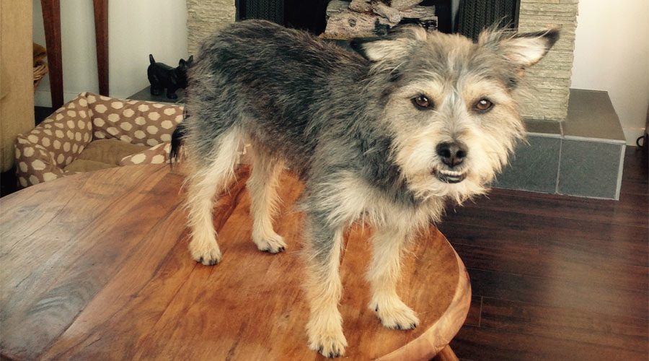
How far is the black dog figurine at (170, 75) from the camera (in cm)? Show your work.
Opposite edges: (147, 76), (187, 76)
True size ≈ 21.2 cm
Apparent size = 187 − 147 = 40 px
Focal length ≈ 690 px
Distance = focal length × true size / apparent size = 690 × 21.2 / 40 = 365.7 cm
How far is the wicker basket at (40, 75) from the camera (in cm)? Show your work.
Opposite edges: (46, 62), (34, 90)
True size ≈ 16.6 cm
Apparent size = √((46 − 34)² + (90 − 62)²) = 30 px
Distance = focal length × true size / apparent size = 690 × 16.6 / 30 = 381.8 cm
